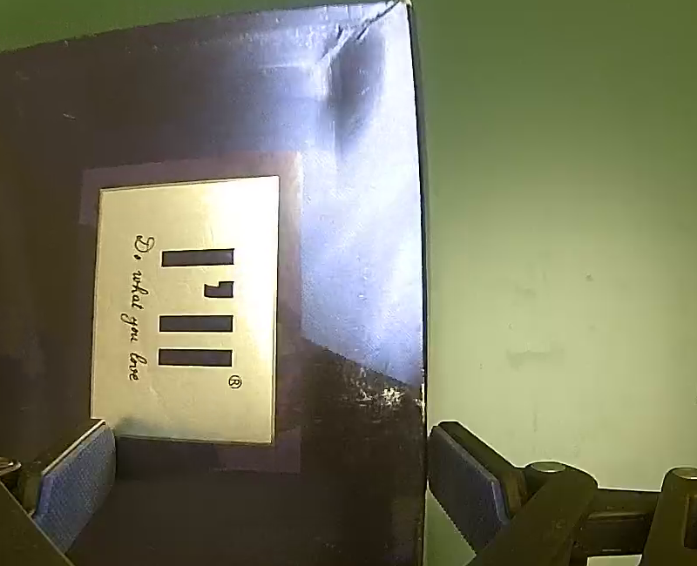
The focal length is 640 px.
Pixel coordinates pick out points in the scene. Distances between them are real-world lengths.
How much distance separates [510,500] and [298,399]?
0.172ft

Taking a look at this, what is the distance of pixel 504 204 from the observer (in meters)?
0.269

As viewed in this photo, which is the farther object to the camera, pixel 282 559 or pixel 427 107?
pixel 427 107

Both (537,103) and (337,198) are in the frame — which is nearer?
(337,198)

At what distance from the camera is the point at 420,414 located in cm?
13.0

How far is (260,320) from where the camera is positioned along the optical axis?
0.136 meters

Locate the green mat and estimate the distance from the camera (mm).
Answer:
(534, 24), 296 mm

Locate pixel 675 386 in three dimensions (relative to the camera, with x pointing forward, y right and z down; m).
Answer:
(0.236, 0.132, 0.041)

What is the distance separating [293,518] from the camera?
0.130m

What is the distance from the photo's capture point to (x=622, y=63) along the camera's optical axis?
283 mm

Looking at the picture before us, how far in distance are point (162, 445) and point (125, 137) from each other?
0.072m

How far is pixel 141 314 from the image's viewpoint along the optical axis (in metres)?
0.139

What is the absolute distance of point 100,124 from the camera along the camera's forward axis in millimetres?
145

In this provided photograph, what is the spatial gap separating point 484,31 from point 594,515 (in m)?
0.263

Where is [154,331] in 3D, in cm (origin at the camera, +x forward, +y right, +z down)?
(13.8, -4.2, 1.1)

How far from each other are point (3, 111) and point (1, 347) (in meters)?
0.062

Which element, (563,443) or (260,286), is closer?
(260,286)

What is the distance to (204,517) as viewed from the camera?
0.132 m
